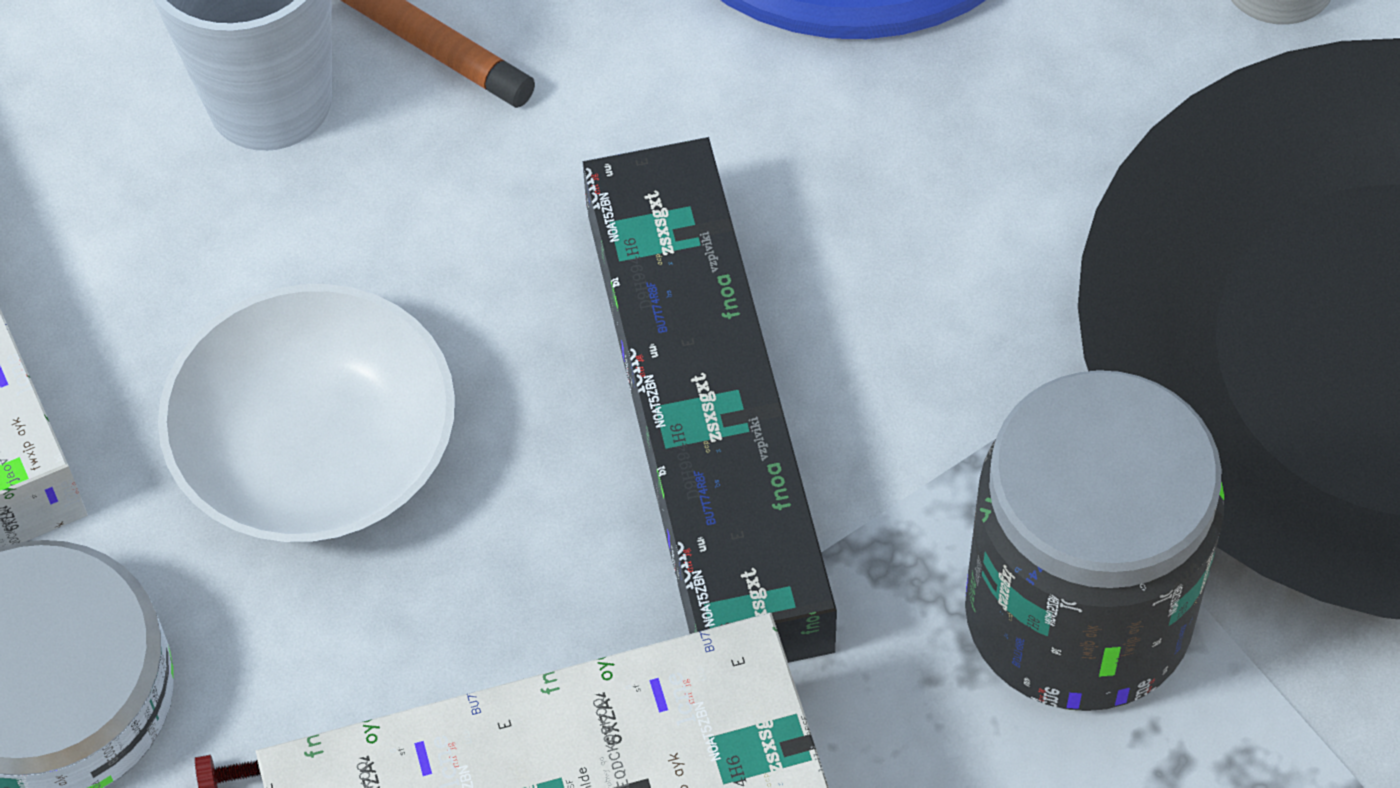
Measured from the camera, the jar near (1093,540) is 97.7 cm away.
The image puts the bolt near (222,773) at a depth of 104.8 cm.
Measured from the camera, the bowl near (306,412) is 112.1 cm away.
Measured from the camera, the box near (707,397) is 108.6 cm away.
The depth of the surface at (429,519) is 110.4 cm.
For the surface at (1312,163) versus the surface at (411,744), the deeper object is the surface at (1312,163).
The surface at (677,727) is at a depth of 99.7 cm.
